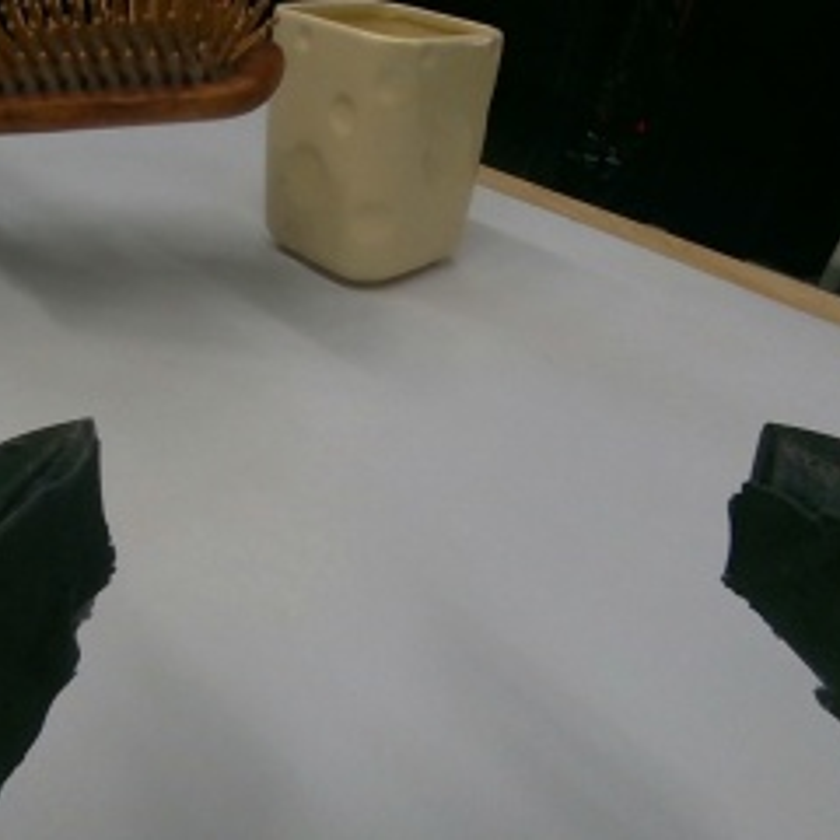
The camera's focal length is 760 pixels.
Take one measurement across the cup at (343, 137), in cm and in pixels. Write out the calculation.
Physical size ≈ 9.9 cm
Edges: (267, 125), (477, 160)
Size in pixels = √((477 - 267)² + (160 - 125)²) = 213 px
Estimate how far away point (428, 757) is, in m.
0.174
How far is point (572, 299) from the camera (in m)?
0.377
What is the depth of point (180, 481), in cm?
24.1
